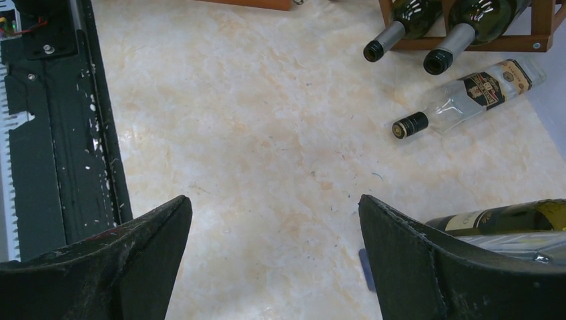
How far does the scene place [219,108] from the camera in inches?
18.00

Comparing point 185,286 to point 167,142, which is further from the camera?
point 167,142

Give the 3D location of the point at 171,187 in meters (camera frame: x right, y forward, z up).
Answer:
(-0.161, 0.414, -0.037)

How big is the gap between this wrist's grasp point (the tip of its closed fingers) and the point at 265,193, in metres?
0.279

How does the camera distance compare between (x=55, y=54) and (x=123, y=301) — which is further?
(x=55, y=54)

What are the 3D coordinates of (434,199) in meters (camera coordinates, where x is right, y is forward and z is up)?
(0.238, 0.452, -0.060)

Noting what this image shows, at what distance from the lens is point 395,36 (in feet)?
1.393

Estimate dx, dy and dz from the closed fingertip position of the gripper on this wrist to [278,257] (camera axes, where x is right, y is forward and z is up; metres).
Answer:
(-0.002, 0.253, -0.113)

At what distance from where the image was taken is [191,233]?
399mm

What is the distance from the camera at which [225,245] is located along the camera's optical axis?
39.9 centimetres

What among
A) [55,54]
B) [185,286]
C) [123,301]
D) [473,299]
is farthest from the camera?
[55,54]

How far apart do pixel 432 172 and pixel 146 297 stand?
47.0cm

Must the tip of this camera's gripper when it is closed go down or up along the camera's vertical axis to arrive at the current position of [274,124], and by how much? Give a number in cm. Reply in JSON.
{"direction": "up", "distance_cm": 8.0}

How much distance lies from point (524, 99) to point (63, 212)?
779mm

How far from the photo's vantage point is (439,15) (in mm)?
439

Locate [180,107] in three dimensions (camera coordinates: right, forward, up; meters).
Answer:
(-0.161, 0.451, 0.086)

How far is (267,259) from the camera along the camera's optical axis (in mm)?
400

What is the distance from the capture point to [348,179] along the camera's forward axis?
447mm

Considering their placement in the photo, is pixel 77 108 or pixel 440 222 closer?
pixel 440 222

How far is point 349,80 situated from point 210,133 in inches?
9.91

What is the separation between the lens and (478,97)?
43.8cm

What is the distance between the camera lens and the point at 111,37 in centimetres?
47.3

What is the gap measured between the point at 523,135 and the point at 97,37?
2.468 feet

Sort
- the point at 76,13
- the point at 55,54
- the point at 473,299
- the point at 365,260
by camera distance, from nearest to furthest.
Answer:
the point at 473,299
the point at 365,260
the point at 55,54
the point at 76,13

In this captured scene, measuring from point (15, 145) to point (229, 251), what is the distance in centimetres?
33.5

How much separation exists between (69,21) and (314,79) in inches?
16.16

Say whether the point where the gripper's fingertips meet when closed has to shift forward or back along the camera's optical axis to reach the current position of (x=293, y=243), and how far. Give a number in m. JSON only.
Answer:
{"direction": "forward", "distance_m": 0.261}
